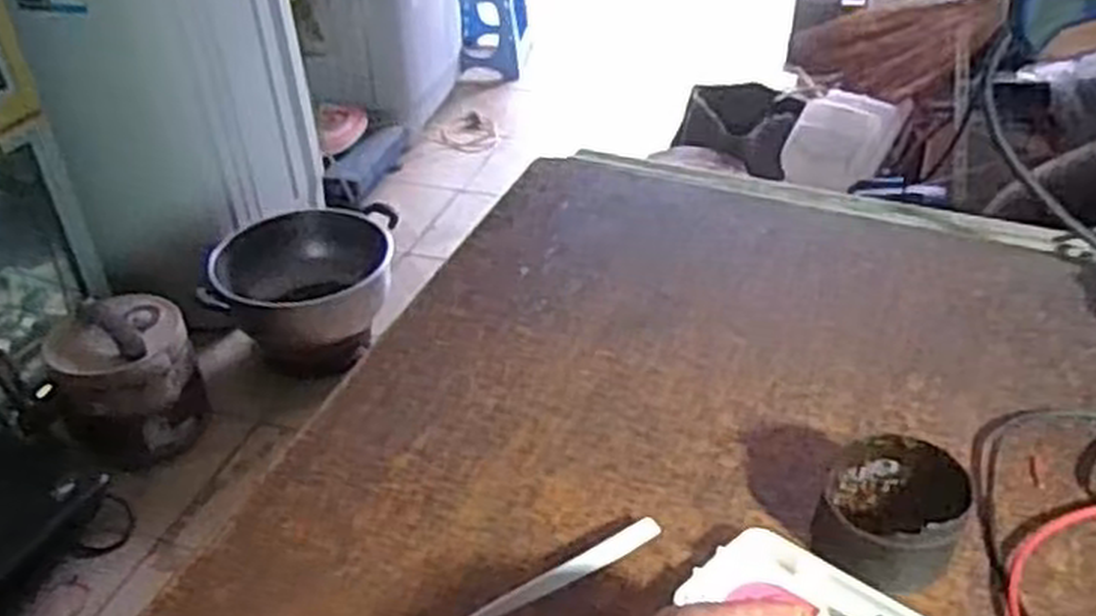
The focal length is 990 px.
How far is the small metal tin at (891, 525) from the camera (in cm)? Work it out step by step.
Endpoints: (926, 440), (859, 580)
Real size ≈ 6.7 cm
Size in the image = √((926 − 859)² + (580 − 440)²) = 155 px
Depth = focal length × real size ÷ size in the image = 990 × 6.7 ÷ 155 = 42.8 cm
